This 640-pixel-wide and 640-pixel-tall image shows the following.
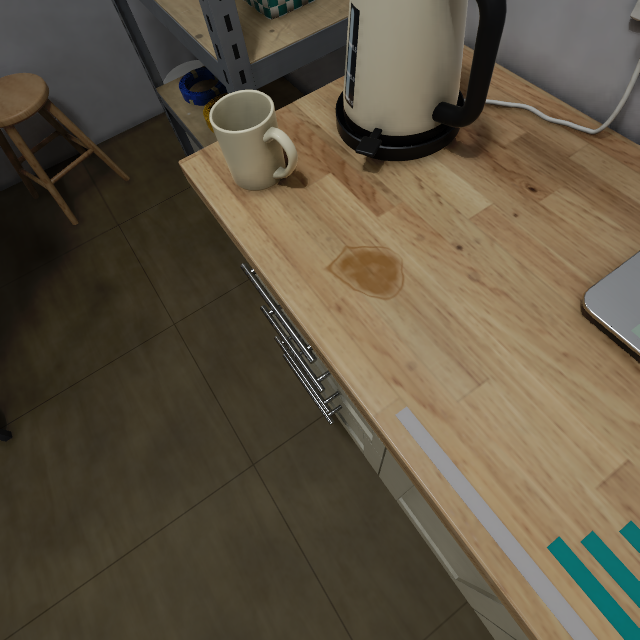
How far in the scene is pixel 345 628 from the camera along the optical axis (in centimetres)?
100.7

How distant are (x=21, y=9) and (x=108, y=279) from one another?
41.46 inches

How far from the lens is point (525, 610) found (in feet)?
1.019

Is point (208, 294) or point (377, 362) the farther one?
point (208, 294)

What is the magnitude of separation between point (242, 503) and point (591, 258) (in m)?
1.078

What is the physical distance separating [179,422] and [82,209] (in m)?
1.147

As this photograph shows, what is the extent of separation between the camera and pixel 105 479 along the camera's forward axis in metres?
1.236

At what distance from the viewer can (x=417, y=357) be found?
1.360 feet

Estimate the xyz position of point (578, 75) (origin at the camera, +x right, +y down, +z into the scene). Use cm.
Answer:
(34.9, -33.0, 53.9)

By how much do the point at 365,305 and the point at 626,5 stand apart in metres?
0.454

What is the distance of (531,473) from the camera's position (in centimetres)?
35.4

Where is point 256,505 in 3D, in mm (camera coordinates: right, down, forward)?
(-184, 539, 1160)

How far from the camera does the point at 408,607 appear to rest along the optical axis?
1.015 meters

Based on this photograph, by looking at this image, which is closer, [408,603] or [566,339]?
[566,339]

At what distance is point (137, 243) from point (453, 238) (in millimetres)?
1525

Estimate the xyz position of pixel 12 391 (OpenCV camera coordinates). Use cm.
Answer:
(-108.4, 25.2, 140.8)

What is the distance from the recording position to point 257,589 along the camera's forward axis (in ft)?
3.490

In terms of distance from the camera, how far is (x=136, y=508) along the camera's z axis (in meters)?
1.188

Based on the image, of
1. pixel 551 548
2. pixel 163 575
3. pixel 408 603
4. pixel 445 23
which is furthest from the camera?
pixel 163 575

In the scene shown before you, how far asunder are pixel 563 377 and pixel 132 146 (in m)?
2.161

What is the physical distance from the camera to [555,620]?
1.004ft

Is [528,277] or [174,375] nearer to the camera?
[528,277]

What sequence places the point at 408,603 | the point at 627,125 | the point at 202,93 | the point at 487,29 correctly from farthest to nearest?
the point at 202,93, the point at 408,603, the point at 627,125, the point at 487,29
